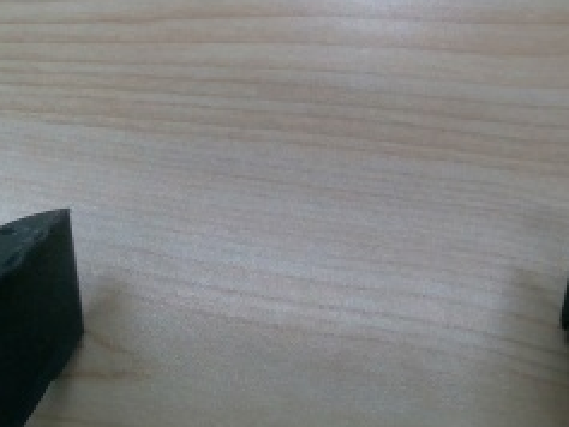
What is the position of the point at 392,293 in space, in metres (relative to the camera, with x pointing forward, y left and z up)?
(0.102, -0.021, -0.015)

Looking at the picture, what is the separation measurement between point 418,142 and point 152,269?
0.064 meters

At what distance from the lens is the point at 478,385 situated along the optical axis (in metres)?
0.095

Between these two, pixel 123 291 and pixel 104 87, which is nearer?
pixel 123 291

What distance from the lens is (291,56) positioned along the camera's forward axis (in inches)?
4.99

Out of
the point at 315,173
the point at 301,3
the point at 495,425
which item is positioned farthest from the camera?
the point at 301,3

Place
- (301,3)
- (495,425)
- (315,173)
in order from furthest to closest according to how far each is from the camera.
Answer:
(301,3), (315,173), (495,425)

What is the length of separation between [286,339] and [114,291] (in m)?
0.035

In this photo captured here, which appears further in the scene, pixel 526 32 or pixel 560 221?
pixel 526 32

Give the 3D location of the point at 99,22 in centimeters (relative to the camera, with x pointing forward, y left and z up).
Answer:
(13.1, 4.7, 4.9)

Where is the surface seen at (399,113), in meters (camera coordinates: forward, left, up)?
(0.120, -0.027, 0.023)

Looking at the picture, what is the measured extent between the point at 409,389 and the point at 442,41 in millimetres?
84

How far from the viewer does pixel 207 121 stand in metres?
0.119

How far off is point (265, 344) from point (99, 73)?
0.076 metres

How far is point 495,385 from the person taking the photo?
9.5 centimetres

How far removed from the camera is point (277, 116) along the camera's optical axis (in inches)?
4.70

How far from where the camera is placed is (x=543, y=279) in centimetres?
10.3

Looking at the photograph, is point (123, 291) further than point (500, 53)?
No

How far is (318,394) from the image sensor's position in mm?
94

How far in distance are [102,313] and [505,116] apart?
9.7cm

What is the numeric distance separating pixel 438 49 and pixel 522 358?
75 millimetres

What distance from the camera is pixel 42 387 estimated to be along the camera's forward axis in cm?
7.4

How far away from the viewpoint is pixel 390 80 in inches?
4.88
